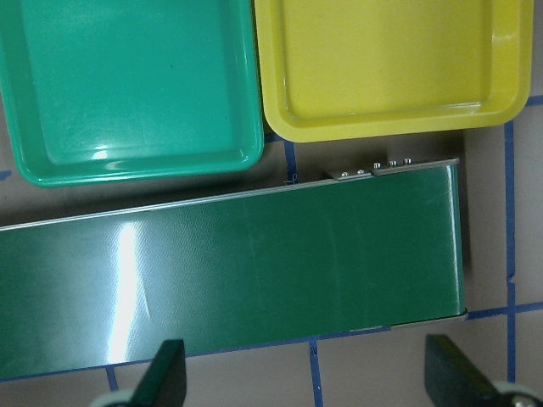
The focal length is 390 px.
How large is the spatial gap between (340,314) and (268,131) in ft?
0.655

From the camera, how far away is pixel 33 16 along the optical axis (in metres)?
0.390

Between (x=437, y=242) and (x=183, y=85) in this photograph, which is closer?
(x=437, y=242)

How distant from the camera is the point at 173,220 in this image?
0.363 metres

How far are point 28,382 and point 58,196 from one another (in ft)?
0.778

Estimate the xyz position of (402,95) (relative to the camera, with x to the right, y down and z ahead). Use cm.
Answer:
(13.5, -11.3, 41.2)

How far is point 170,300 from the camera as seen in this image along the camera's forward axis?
37.9 centimetres

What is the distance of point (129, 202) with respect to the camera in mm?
431

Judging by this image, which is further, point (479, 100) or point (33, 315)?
point (479, 100)

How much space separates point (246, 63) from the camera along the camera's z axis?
0.379 m

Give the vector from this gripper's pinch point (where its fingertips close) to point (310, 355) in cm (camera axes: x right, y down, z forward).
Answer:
(3.2, 12.3, 30.9)

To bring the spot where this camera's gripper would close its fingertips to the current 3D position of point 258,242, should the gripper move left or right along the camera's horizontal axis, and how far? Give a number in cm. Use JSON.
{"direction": "left", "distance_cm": 2.6}

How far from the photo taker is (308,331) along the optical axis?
38.6cm

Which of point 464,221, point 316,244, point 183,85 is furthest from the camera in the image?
point 464,221

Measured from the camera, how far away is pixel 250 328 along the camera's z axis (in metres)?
0.384

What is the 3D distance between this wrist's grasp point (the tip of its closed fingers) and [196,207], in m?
0.224

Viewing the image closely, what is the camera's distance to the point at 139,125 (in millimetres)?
413

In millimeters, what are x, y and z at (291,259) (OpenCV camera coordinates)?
(17, 53, 373)

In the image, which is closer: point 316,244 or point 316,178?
point 316,244

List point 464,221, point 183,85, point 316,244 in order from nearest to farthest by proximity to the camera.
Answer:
point 316,244
point 183,85
point 464,221

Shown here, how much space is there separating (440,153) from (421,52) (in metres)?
0.107

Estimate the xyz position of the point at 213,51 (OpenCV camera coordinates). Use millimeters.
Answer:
(-61, -154, 400)

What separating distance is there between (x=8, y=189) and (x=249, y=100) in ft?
0.920

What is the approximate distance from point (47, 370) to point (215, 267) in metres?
0.202

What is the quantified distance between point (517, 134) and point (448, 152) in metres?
0.076

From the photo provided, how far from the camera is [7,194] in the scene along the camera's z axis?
42.7cm

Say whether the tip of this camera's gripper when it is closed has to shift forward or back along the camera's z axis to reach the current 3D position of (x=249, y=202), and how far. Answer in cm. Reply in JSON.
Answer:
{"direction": "forward", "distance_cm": 20.1}
